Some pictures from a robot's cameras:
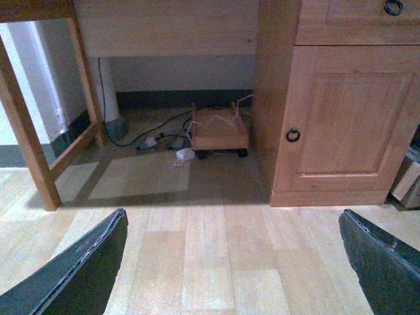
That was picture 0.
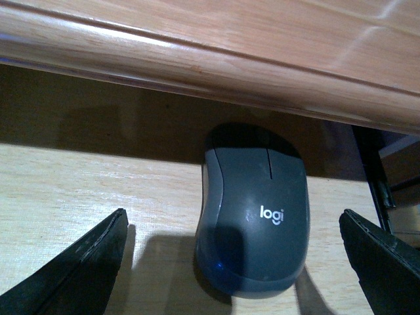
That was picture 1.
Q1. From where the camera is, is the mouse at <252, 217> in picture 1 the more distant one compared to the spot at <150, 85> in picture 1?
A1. yes

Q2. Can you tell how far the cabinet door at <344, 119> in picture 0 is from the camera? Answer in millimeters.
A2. The camera is separated from the cabinet door at <344, 119> in picture 0 by 766 millimetres.

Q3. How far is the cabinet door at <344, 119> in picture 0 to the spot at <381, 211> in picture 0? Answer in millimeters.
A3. As the crow flies, the cabinet door at <344, 119> in picture 0 to the spot at <381, 211> in picture 0 is 359 millimetres.

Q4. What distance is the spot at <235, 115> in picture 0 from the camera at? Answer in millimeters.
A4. In camera coordinates, the spot at <235, 115> in picture 0 has a depth of 1439 millimetres.

